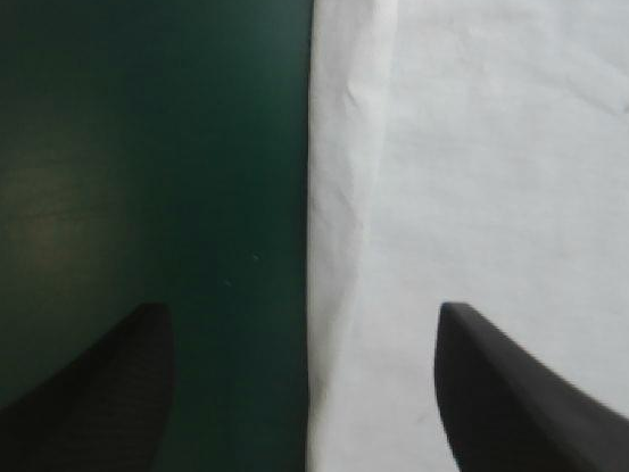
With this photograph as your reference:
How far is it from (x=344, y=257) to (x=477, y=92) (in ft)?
0.244

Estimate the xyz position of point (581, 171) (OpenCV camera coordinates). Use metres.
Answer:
(0.095, -0.023, 0.203)

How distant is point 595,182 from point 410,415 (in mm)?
110

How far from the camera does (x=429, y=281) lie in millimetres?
210

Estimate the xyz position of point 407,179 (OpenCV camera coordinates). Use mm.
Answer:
(33, -20, 200)

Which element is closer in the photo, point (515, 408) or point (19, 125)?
point (515, 408)

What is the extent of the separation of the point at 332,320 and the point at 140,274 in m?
0.072

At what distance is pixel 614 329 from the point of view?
0.219 metres

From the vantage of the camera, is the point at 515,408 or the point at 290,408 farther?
the point at 290,408

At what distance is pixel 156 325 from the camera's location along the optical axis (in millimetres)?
106

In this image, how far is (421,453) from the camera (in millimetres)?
227

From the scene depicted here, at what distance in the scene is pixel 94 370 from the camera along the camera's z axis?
0.089m

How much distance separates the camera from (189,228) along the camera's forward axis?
0.651ft

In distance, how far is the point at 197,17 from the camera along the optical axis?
181 millimetres

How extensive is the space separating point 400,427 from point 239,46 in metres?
0.154

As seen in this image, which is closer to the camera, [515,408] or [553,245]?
[515,408]

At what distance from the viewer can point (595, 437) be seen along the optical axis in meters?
0.073

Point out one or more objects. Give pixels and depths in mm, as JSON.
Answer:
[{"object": "teal-green cover", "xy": [47, 212], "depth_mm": 194}]
